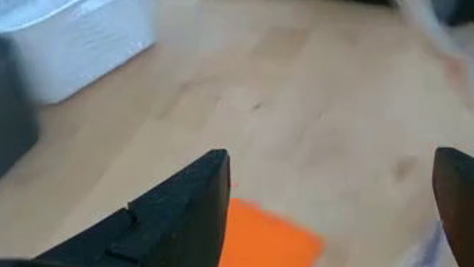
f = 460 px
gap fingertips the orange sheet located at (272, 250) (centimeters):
19.5
